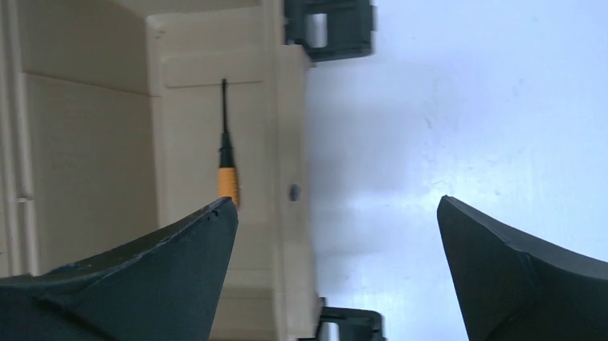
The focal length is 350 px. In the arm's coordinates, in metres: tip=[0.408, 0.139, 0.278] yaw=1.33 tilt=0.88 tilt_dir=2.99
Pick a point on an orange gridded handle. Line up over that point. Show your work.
Orange gridded handle: pixel (228, 186)
Spot straight below the gripper: (364, 175)
Offset right in the image ≈ -0.157 m
Offset up in the image ≈ -0.013 m
Image right, in the arm's axes = (cos(yaw), sin(yaw)) = (cos(1.33), sin(1.33)) = (0.238, 0.971)
Image up, in the arm's axes = (-sin(yaw), cos(yaw)) = (-0.971, 0.238)
Move = offset right * image right + offset up * image up = -0.157 * (0.238, 0.971) + (-0.013) * (-0.971, 0.238) = (-0.025, -0.156) m
New position = tip + move = (0.408, 0.139) + (-0.025, -0.156) = (0.383, -0.017) m
Distance to move = sqrt((-0.025)^2 + (-0.156)^2) = 0.158 m
Lined up to begin with (within 0.02 m)? 0.158 >= 0.02, so no
